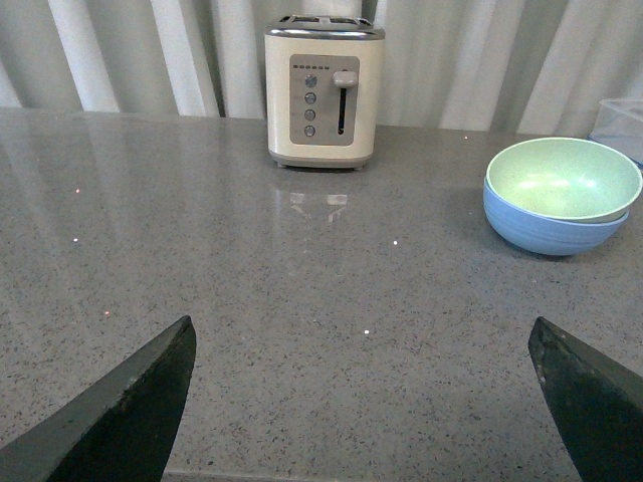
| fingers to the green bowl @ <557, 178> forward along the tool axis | 0.348 metres. |
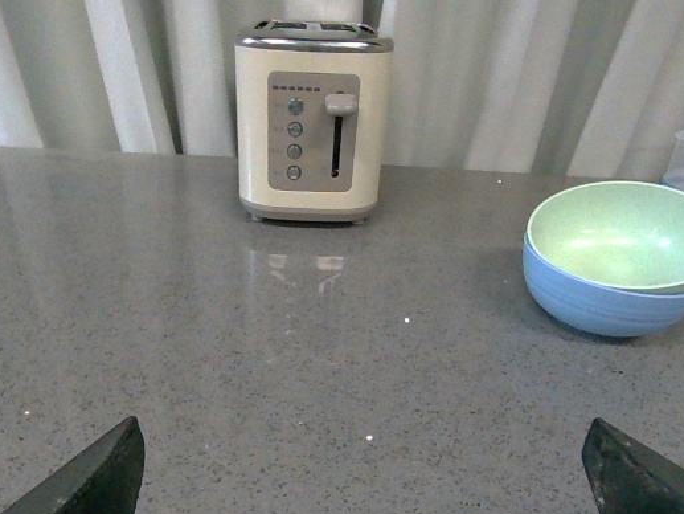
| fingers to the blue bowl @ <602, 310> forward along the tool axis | 0.247 metres. |
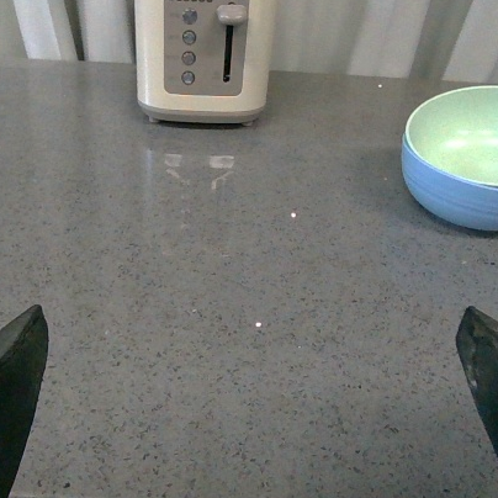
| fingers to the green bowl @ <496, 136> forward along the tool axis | 0.346 metres. |
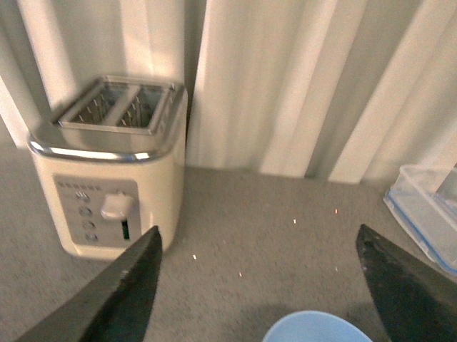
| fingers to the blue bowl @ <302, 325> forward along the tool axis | 0.096 metres. |
